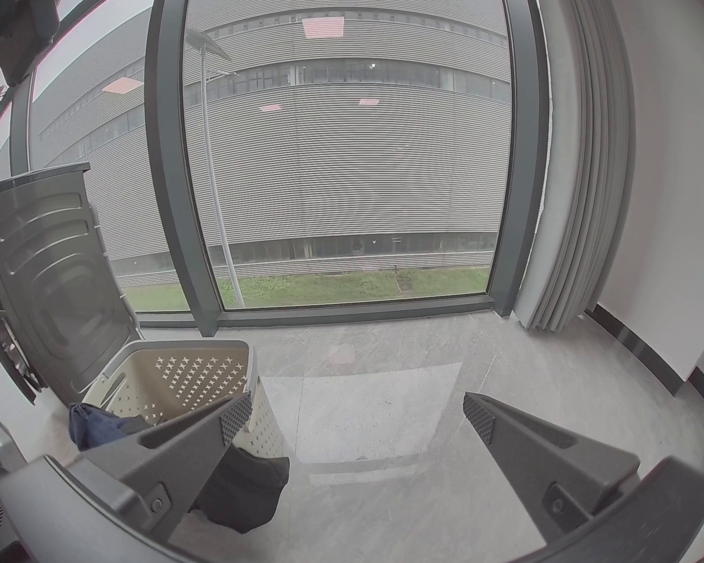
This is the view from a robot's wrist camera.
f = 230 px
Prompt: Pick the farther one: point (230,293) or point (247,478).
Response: Point (230,293).

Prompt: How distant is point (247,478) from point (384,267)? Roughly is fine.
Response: 92 cm.

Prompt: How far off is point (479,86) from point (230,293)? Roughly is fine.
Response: 148 cm.

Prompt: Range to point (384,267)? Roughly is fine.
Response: 104 cm.

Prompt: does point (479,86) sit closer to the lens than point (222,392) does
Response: No.

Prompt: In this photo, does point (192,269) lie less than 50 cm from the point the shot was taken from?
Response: No.

